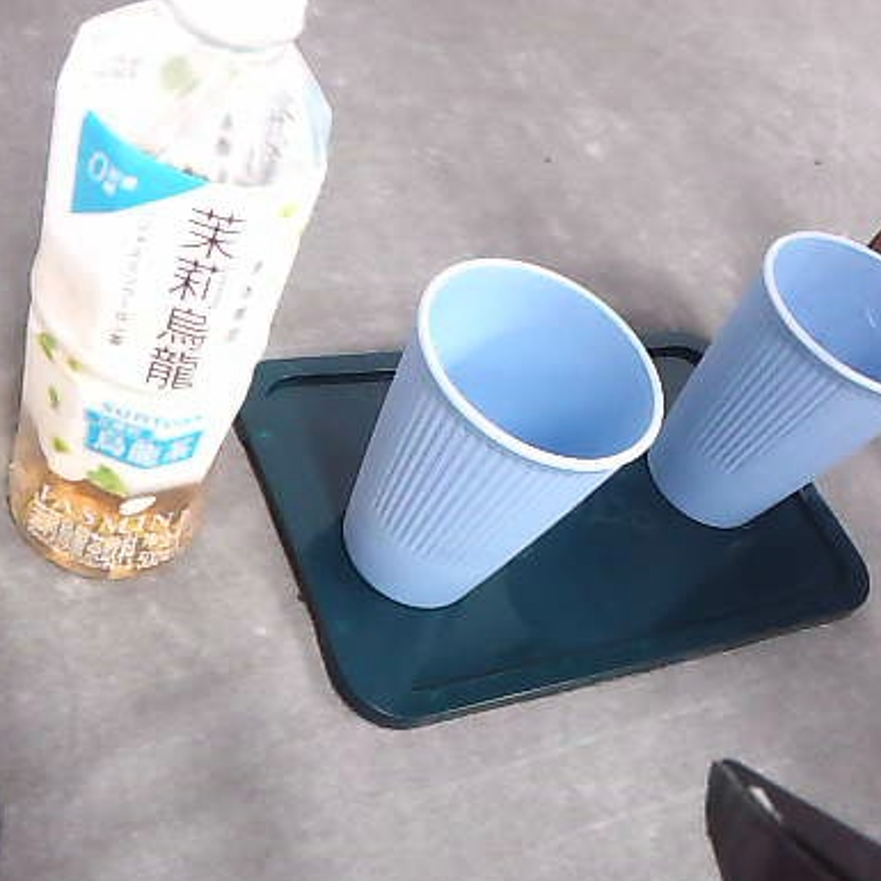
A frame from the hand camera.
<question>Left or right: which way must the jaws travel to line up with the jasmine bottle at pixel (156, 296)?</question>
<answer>Left</answer>
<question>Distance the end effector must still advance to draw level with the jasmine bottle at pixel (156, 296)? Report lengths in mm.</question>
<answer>151 millimetres</answer>
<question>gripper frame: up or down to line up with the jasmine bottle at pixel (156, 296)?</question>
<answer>Up</answer>
